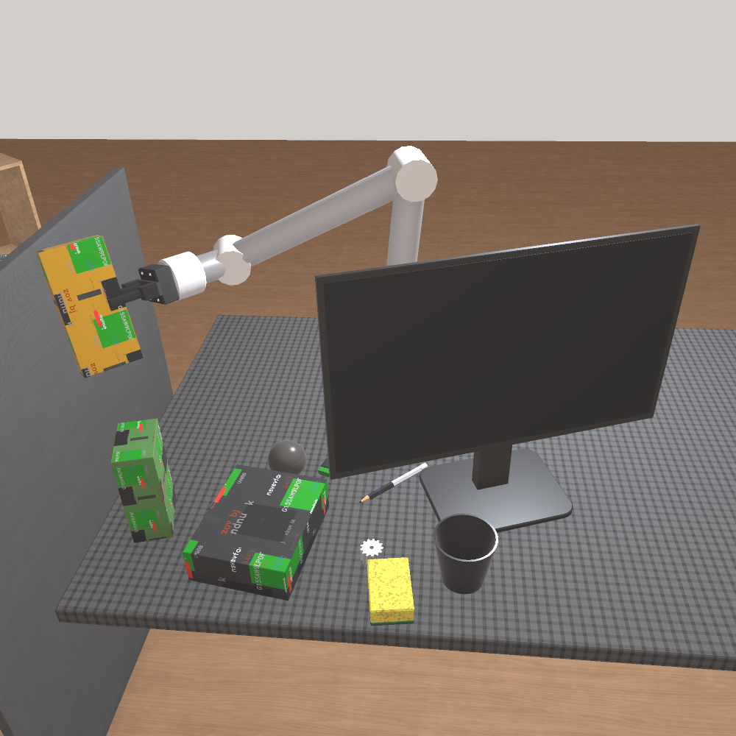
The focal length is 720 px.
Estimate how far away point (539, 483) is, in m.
1.200
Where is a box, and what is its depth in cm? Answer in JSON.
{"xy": [87, 305], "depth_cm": 109.0}
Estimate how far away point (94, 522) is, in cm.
148.0
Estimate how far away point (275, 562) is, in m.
1.006
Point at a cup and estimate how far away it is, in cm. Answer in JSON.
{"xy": [465, 545], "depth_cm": 106.4}
